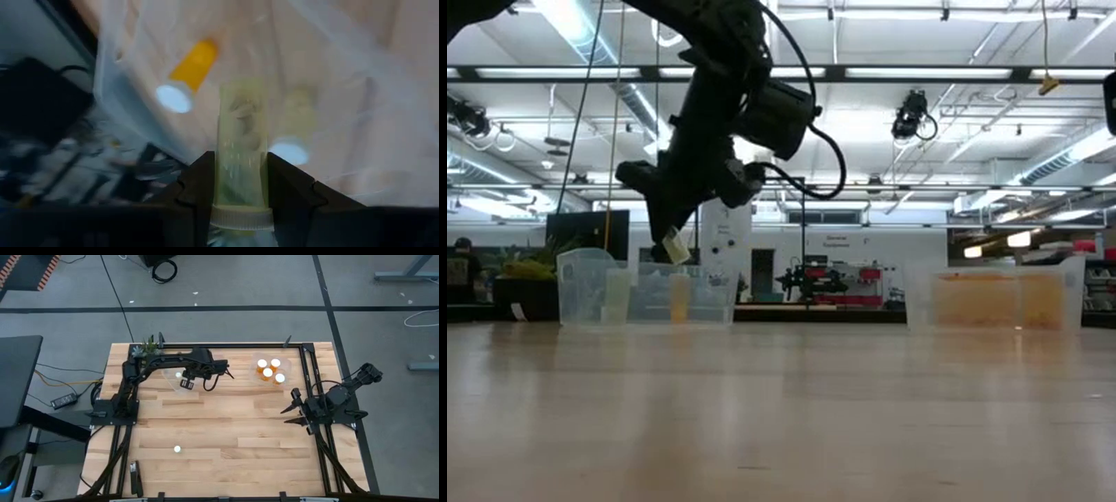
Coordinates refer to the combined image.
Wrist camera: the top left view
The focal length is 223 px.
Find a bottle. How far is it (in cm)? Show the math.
Location: (240, 161)
Edge pixels: (241, 80), (241, 230)
Span in pixels = 230 - 80 = 150 px
Physical span: about 6.6 cm
Distance = focal length * physical span / span in pixels = 223 * 6.6 / 150 = 9.8 cm
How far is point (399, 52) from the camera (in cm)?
14.5
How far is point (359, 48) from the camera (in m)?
0.151
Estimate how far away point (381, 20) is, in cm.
13.5
